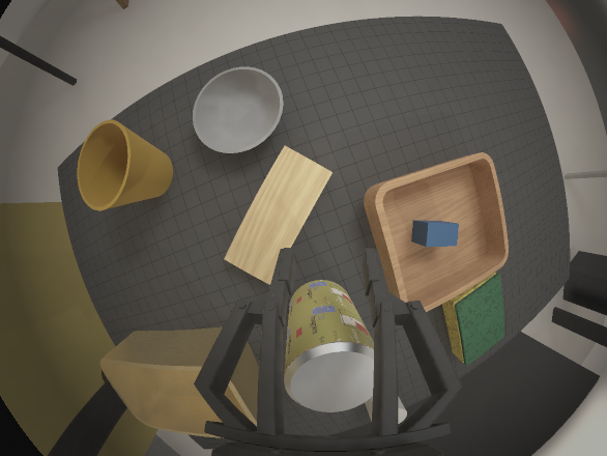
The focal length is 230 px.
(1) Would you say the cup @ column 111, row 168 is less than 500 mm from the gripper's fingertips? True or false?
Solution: true
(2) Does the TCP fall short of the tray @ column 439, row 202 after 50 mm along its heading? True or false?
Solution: true
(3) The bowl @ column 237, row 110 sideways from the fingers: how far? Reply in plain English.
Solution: 95 mm left to line up with the bowl @ column 237, row 110.
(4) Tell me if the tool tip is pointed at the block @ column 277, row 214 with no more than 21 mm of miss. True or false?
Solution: false
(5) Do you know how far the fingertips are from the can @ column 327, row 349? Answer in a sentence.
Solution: I'd put it at 57 mm.
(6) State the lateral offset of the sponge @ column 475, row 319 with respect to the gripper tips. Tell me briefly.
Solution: Around 179 mm right.
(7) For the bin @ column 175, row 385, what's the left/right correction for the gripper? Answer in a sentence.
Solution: It's 215 mm left.
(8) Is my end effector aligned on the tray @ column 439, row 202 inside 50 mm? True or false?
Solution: false
